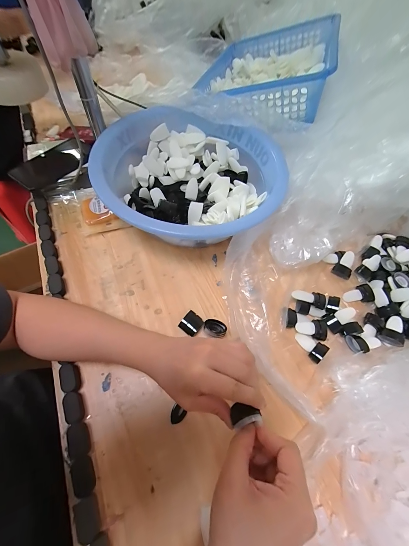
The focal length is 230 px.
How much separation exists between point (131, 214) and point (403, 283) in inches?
18.93

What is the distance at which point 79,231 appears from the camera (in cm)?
44.8

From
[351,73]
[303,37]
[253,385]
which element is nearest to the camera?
[253,385]

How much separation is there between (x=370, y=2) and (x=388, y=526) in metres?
1.064

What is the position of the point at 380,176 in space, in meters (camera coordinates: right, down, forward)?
(0.336, -0.184, 0.433)

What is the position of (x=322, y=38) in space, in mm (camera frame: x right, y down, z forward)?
(336, -666, 647)

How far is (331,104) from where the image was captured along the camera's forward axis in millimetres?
473

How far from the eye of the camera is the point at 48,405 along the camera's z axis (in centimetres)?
37.7

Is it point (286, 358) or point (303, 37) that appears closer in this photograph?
point (286, 358)

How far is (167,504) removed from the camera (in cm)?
26.3

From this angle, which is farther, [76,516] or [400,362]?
[400,362]

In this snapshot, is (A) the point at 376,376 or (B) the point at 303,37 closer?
(A) the point at 376,376

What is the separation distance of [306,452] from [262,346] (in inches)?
5.22

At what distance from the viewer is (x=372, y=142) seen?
1.461 feet

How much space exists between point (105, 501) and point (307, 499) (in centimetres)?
24.0

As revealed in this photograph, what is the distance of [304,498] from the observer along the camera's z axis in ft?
0.530

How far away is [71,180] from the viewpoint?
1.541 ft

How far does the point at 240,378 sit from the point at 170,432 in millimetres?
152

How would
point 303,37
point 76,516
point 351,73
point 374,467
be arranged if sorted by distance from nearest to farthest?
point 76,516
point 374,467
point 351,73
point 303,37

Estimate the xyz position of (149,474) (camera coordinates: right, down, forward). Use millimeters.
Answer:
(-67, 246, 278)

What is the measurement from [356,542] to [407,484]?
9.3cm

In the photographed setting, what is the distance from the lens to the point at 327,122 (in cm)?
44.9

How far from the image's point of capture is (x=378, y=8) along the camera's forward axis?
586 millimetres
